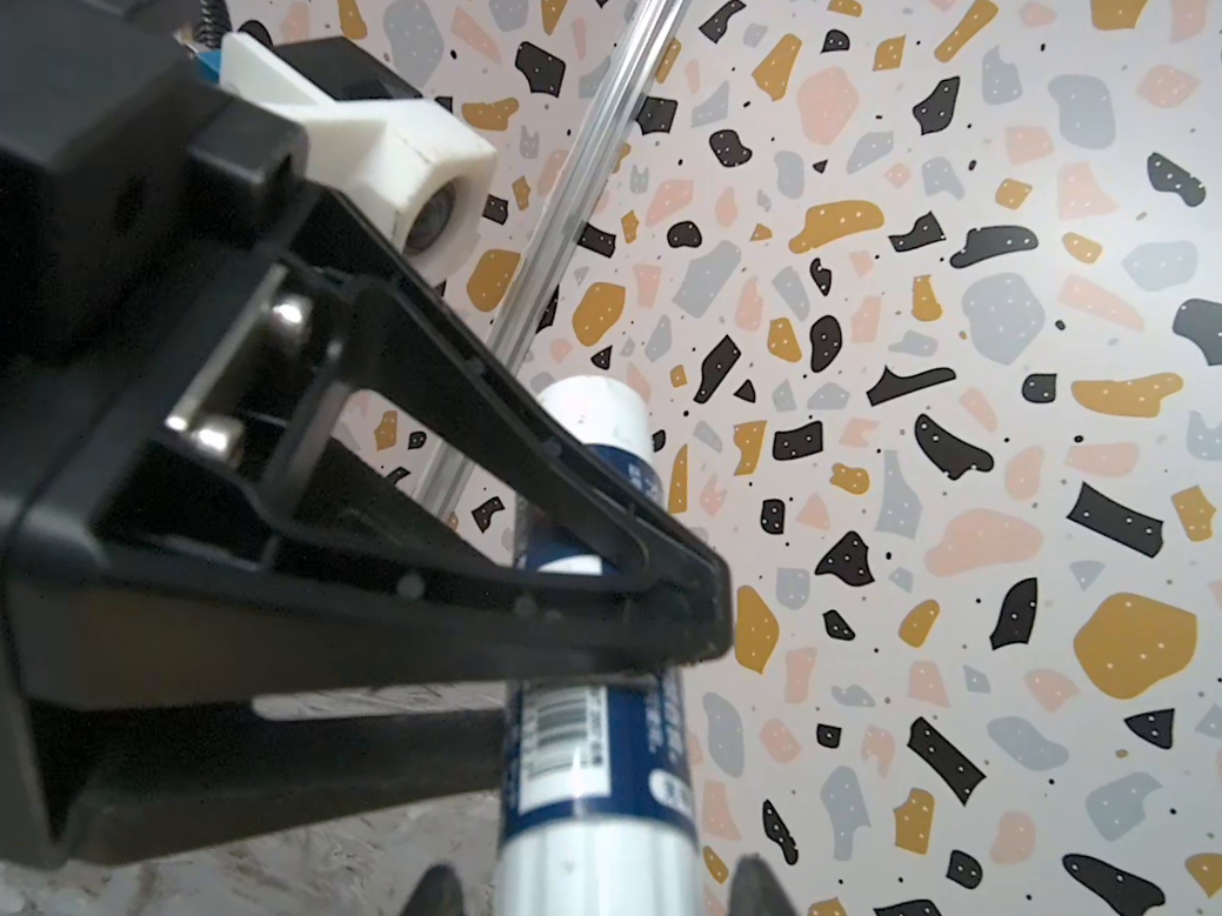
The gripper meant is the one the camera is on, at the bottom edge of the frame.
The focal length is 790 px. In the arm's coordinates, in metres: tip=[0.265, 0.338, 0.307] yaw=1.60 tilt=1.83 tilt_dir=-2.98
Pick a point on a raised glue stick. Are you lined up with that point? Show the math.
Raised glue stick: pixel (593, 764)
Where the gripper would land if lowered vertically: (587, 901)
Error right in the image ≈ -0.006 m
Error up in the image ≈ 0.003 m
Image right, in the arm's axes = (cos(yaw), sin(yaw)) = (cos(1.60), sin(1.60)) = (-0.029, 1.000)
Image up, in the arm's axes = (-sin(yaw), cos(yaw)) = (-1.000, -0.029)
Move = error right × image right + error up × image up = -0.006 × (-0.029, 1.000) + 0.003 × (-1.000, -0.029) = (-0.003, -0.006) m
Goal = tip + move = (0.265, 0.338) + (-0.003, -0.006) = (0.262, 0.332) m
Distance to move = √((-0.003)² + (-0.006)²) = 0.007 m
Lined up (within 0.02 m)? 0.007 < 0.02, so yes
